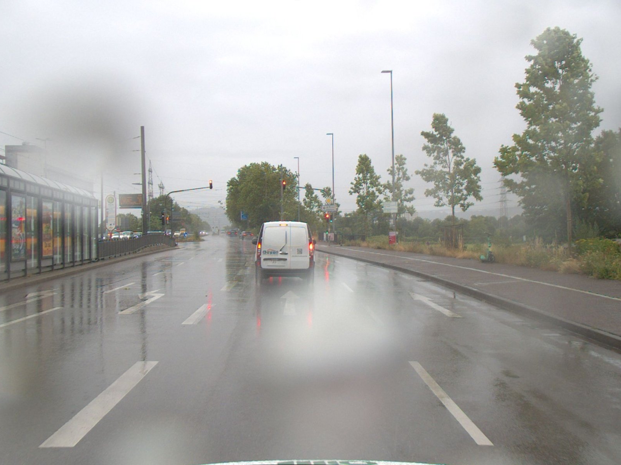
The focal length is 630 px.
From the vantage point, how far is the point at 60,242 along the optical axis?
2198 centimetres

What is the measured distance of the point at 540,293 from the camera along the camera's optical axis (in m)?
14.1

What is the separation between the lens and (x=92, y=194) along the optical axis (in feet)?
91.0

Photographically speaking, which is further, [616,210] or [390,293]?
[616,210]

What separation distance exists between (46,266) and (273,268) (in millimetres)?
10429

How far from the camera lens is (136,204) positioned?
43475 mm

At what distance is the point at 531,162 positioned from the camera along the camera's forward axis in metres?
21.7

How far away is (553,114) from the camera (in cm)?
2294

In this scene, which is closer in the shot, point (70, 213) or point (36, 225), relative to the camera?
point (36, 225)

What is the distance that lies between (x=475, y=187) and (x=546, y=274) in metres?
16.5

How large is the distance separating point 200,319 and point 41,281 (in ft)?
29.7

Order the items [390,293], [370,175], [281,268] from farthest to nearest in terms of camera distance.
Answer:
[370,175], [390,293], [281,268]

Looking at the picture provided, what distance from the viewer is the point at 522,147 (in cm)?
2342

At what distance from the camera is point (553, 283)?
16164mm

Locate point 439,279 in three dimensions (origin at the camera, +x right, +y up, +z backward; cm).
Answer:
(404, -141, -1978)

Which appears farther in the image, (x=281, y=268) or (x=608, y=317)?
(x=281, y=268)

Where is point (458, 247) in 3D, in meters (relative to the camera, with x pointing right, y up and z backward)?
(8.39, -0.82, -35.86)

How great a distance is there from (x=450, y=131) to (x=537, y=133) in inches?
567

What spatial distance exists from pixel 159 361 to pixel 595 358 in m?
5.29

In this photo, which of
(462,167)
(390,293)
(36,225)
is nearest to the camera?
(36,225)

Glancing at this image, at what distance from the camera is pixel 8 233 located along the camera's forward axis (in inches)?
674

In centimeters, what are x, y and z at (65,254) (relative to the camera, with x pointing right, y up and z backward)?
(-894, -77, -2263)

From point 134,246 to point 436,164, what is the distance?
18522 mm
